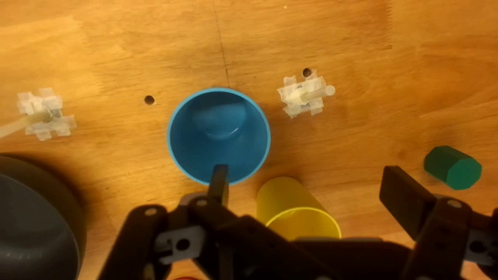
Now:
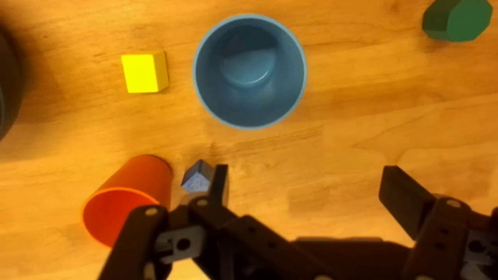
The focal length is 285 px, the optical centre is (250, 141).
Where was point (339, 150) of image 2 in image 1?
hidden
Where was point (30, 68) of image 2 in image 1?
[90, 212]
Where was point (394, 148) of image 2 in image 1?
hidden
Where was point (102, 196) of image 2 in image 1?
out of view
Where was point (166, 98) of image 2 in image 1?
hidden
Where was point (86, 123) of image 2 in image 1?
hidden
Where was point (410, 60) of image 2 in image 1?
hidden
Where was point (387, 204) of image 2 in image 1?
on the gripper
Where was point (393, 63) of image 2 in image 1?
hidden
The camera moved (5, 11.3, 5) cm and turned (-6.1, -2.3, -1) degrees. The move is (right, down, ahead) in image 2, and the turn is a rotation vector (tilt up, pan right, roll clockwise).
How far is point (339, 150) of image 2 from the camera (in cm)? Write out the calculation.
Same point in image 1: hidden, so can't triangulate
Depth ≈ 34.1 cm
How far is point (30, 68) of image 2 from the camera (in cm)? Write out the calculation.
Same point in image 1: (90, 212)
Lens distortion: small
Corrected for the turn = (90, 212) rotated by (6.1, 2.3, 1) degrees = (107, 177)
Shift in y = 177 − 68 = 109 px
Pixels from centre = 177 − 141 = 36 px
Depth = (focal length × move down − pixels from centre × move ahead) / shift = (285 × 11.3 − 36 × 5) / 109 = (3220.5 − 180) / 109 = 3040.5 / 109 = 27.9 cm
